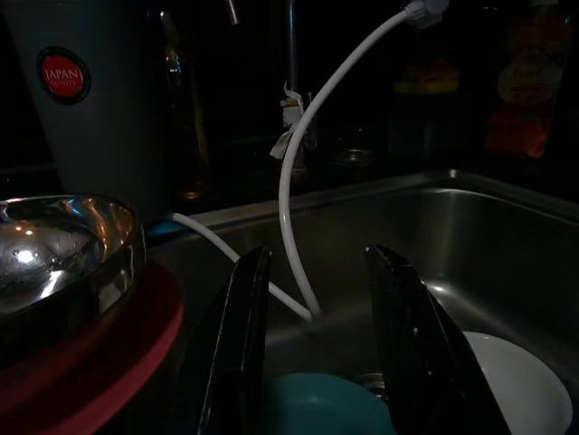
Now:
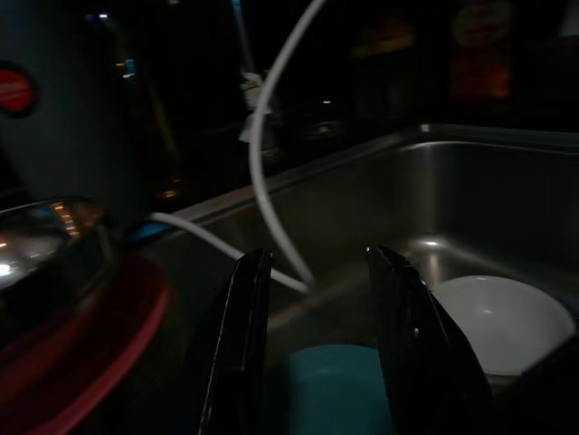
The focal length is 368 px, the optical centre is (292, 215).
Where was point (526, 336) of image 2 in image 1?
[522, 407]
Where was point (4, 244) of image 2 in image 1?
[31, 232]
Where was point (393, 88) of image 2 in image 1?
[429, 129]
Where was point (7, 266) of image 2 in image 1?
[30, 253]
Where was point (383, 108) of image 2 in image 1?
[414, 146]
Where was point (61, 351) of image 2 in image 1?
[74, 359]
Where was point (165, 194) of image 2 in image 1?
[186, 195]
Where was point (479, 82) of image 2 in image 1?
[516, 139]
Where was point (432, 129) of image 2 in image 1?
[460, 176]
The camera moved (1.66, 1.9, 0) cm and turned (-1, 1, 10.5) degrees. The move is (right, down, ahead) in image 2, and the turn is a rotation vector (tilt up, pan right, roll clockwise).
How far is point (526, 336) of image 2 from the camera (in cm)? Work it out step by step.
Same point in image 1: (522, 407)
Lens distortion: small
Without the rotation = (522, 407) rotated by (1, -1, -10.5) degrees = (541, 353)
Parallax in y = 353 - 336 = 17 px
Pixels from centre = 353 - 215 = 138 px
Depth = (focal length * move down - pixels from centre * move ahead) / parallax = (368 * 1.9 - 138 * 0) / 17 = (699.2 - 0) / 17 = 699.2 / 17 = 41.1 cm
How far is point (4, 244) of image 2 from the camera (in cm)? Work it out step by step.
Same point in image 1: (31, 232)
Lens distortion: small
Without the rotation = (31, 232) rotated by (1, -1, -10.5) degrees = (29, 274)
Parallax in y = 274 - 244 = 30 px
Pixels from centre = 274 - 215 = 59 px
Depth = (focal length * move down - pixels from centre * move ahead) / parallax = (368 * 1.9 - 59 * 0) / 30 = (699.2 - 0) / 30 = 699.2 / 30 = 23.3 cm
